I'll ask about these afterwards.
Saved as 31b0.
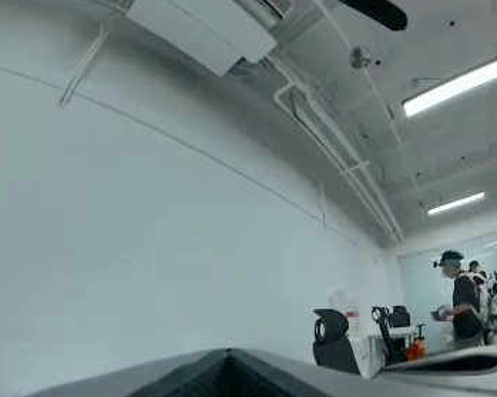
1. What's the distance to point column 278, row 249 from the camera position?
1.59 meters
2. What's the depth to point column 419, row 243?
4.04 meters
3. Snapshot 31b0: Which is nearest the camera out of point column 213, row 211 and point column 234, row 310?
point column 234, row 310
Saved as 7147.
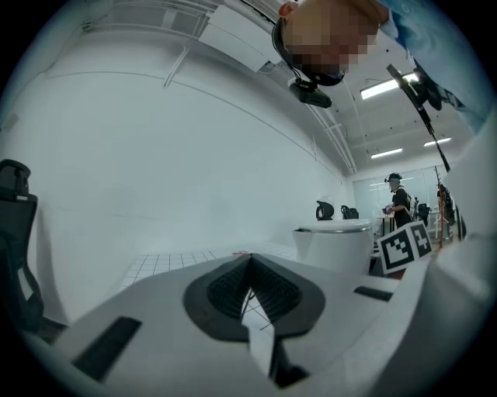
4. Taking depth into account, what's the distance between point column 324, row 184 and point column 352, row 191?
2.95 meters
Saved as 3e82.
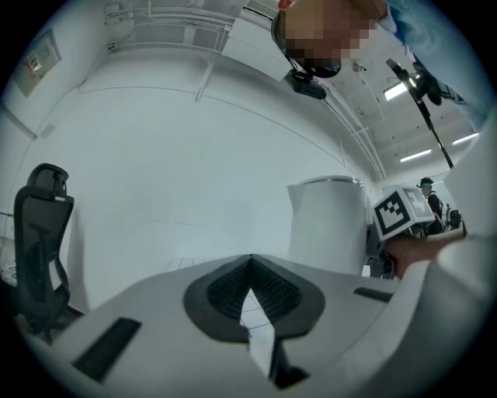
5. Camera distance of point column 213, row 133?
0.87 meters
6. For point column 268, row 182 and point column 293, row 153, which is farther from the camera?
point column 293, row 153
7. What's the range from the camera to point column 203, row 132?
0.84 meters
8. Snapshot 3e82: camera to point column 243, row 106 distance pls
1.04 meters
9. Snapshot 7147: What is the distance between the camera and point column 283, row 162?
1.38 meters
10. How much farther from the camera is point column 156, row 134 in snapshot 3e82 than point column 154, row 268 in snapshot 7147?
0.31 meters
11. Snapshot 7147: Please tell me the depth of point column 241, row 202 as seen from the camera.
0.97 meters
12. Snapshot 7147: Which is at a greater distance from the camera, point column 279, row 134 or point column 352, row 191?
point column 352, row 191
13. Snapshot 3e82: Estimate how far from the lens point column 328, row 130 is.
1.80 meters
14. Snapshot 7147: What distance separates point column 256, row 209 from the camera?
1.05 meters
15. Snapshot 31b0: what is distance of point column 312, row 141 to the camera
2.94 meters
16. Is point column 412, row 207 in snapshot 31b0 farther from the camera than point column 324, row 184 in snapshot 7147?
yes
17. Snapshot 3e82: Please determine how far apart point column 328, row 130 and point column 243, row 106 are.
1.79 meters
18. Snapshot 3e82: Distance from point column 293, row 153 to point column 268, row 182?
0.54 meters
